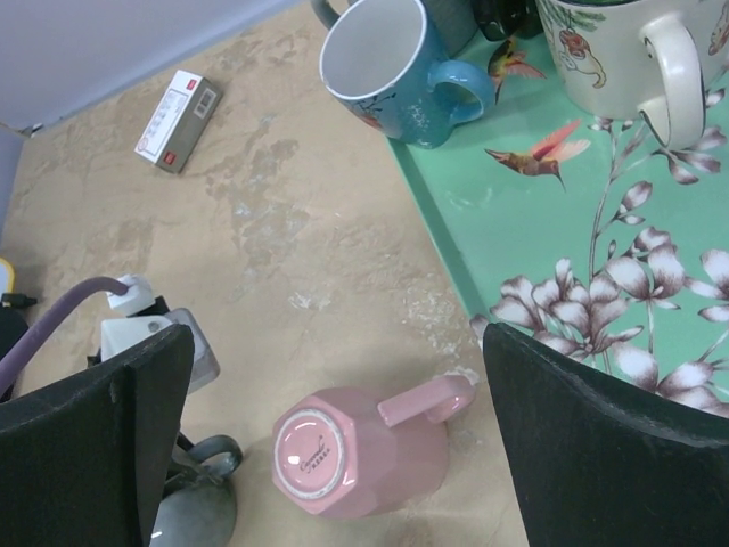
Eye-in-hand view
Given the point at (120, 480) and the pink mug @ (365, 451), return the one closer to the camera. Looks like the point at (120, 480).
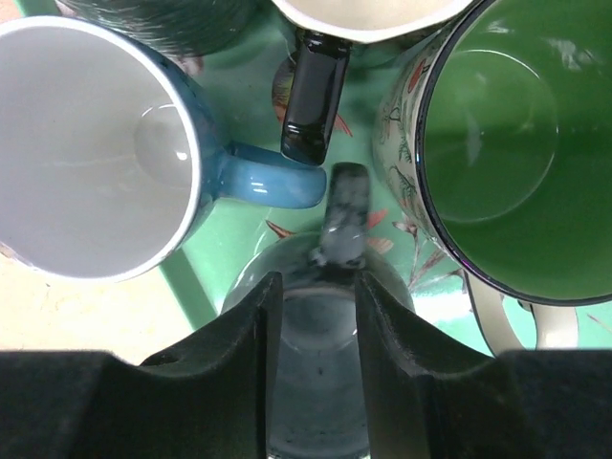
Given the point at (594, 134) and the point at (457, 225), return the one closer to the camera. Looks like the point at (594, 134).
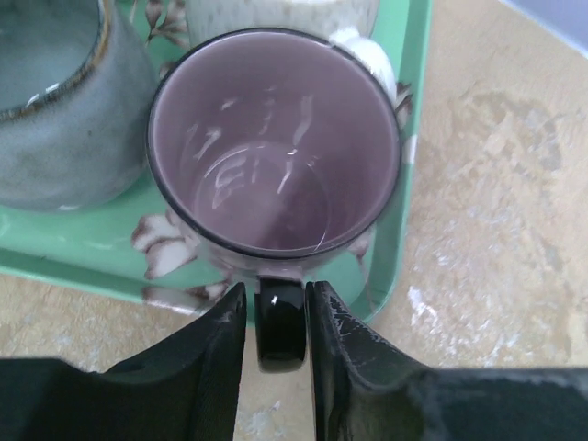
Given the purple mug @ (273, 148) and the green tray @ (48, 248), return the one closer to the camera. Looks like the purple mug.
